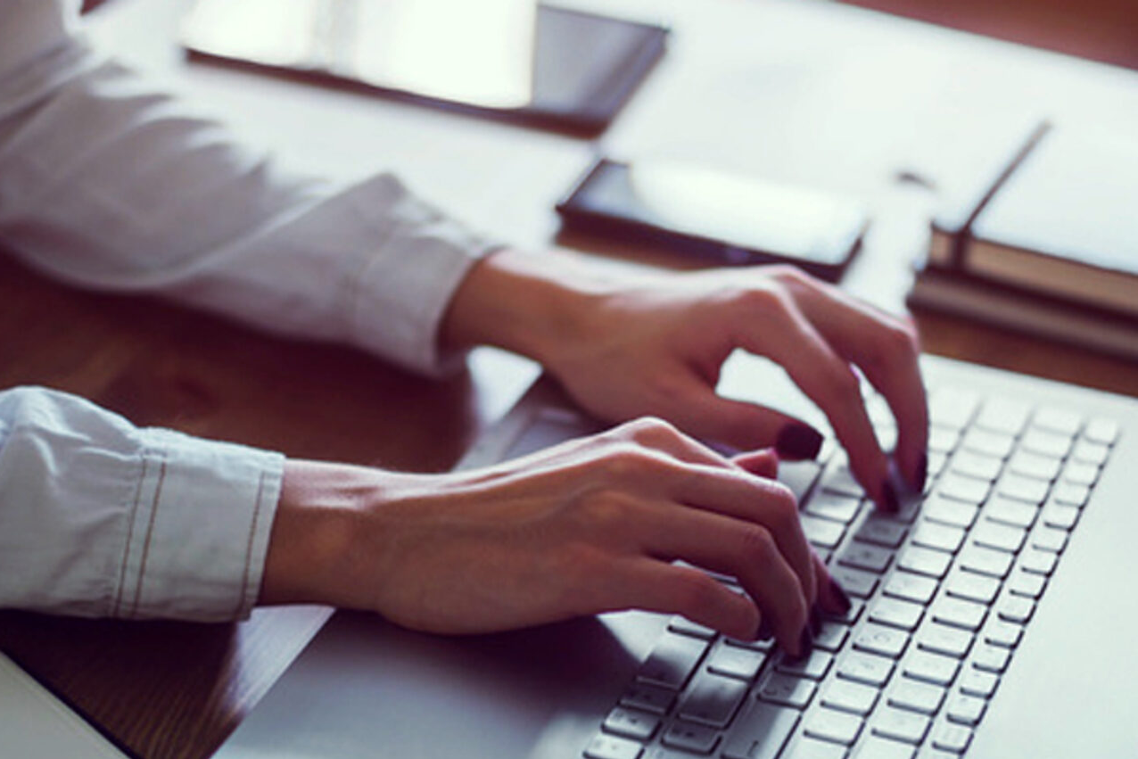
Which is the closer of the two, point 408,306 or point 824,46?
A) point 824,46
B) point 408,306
B

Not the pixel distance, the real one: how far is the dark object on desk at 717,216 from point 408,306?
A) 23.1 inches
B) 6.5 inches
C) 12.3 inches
B

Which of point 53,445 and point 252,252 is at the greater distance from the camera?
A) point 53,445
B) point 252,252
B

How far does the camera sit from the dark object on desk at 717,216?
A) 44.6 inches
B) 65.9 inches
A

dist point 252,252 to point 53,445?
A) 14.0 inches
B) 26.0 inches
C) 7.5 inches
C

